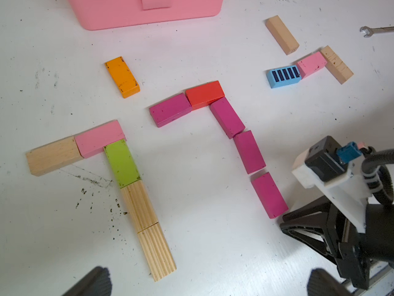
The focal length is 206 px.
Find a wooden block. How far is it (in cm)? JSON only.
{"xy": [157, 252], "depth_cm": 25.7}
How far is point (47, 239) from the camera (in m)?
0.253
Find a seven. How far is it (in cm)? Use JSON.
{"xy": [248, 152], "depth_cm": 31.6}
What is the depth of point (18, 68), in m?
0.303
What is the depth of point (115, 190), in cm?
28.1
